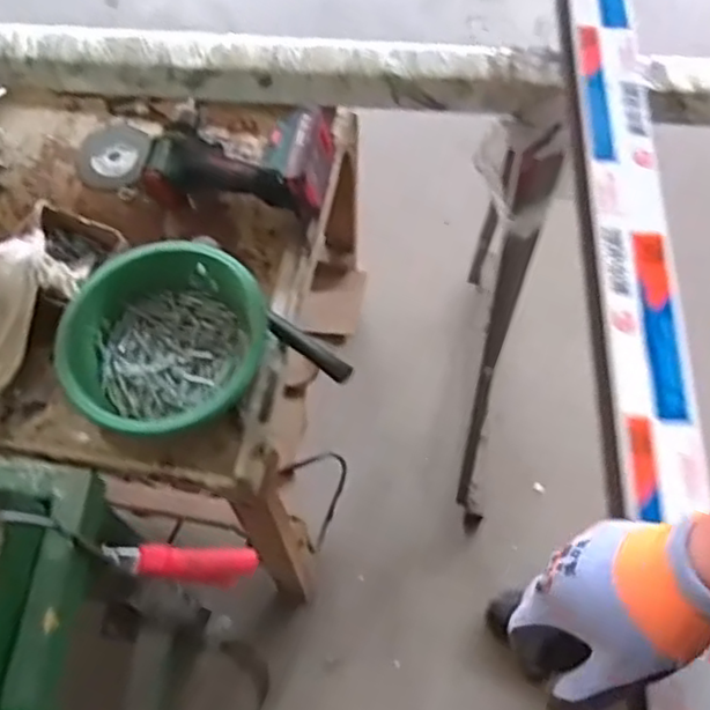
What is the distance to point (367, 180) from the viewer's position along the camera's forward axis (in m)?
1.621

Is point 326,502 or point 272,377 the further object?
point 326,502

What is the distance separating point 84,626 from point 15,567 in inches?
22.22

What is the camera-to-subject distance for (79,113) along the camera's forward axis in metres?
1.063

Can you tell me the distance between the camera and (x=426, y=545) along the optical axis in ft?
4.530

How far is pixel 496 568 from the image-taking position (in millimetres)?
1373

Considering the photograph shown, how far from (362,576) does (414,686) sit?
196 mm

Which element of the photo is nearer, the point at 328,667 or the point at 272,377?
the point at 272,377

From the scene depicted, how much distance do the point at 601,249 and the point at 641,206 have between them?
5.2cm

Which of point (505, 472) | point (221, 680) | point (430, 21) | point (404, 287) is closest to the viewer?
point (221, 680)

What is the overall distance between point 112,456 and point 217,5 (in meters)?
1.758

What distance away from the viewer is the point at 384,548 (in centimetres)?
137.1

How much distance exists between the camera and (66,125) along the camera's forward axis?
106.3cm

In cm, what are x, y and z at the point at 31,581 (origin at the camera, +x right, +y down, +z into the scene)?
(-27.9, 19.5, 66.7)

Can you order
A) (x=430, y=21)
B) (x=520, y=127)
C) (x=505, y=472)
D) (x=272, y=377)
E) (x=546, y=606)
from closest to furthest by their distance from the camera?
(x=546, y=606), (x=520, y=127), (x=272, y=377), (x=505, y=472), (x=430, y=21)

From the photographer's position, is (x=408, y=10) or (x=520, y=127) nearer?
(x=520, y=127)

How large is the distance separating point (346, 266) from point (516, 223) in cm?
47.3

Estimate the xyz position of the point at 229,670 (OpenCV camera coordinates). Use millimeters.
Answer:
(-205, 516, 1268)

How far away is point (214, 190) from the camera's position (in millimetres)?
986

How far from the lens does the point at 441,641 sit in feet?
4.355

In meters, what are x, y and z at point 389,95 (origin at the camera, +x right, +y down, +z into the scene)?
(0.035, -0.262, 0.778)

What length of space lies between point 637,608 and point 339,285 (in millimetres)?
959

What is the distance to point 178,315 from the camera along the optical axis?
907 mm
